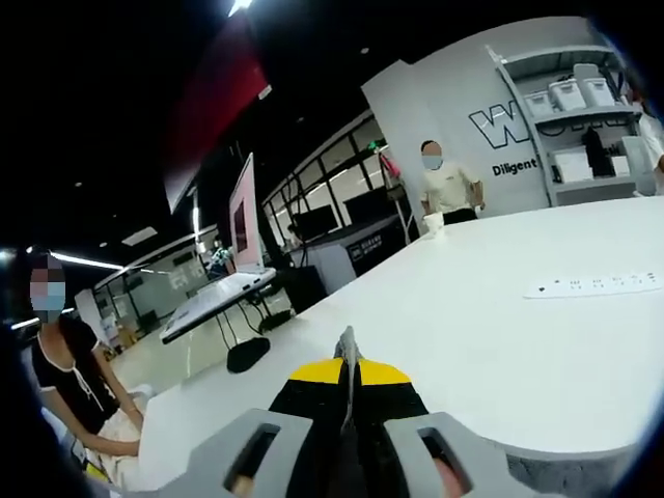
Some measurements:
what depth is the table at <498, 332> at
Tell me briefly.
About 0.199 meters.
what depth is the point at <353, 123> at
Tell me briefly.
About 3.363 meters.
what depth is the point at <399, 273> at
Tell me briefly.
About 0.536 meters.
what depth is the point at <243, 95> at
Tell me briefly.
About 0.276 meters.
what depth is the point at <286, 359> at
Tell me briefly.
About 0.323 meters.
